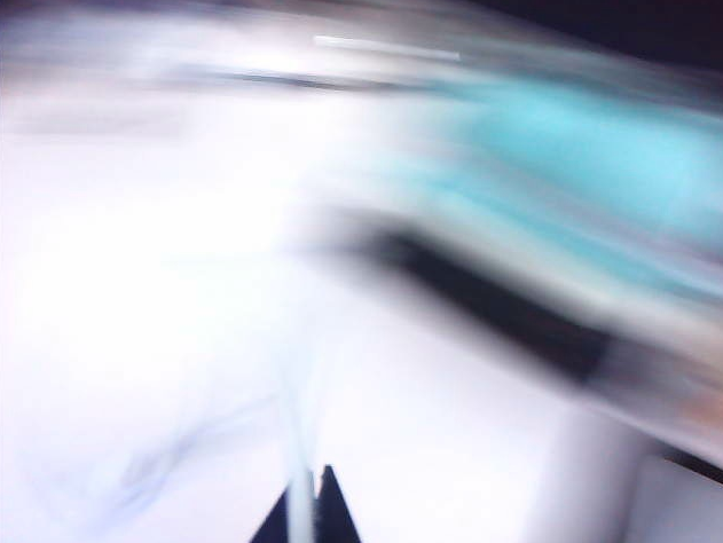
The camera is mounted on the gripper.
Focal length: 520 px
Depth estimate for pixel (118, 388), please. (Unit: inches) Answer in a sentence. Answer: Relative to the camera, pixel (118, 388) sits at a depth of 15.9 inches.
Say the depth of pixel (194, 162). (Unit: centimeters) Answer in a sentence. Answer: The distance between the lens and pixel (194, 162) is 55.6 centimeters.
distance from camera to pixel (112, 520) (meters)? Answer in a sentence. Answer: Pixel (112, 520) is at a depth of 0.348 meters.
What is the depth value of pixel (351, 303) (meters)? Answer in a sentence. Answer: Pixel (351, 303) appears at a camera distance of 0.442 meters.
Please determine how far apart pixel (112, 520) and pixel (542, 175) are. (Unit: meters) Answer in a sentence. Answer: The real-world distance between pixel (112, 520) and pixel (542, 175) is approximately 0.382 meters.
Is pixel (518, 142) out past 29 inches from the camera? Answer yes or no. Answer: no
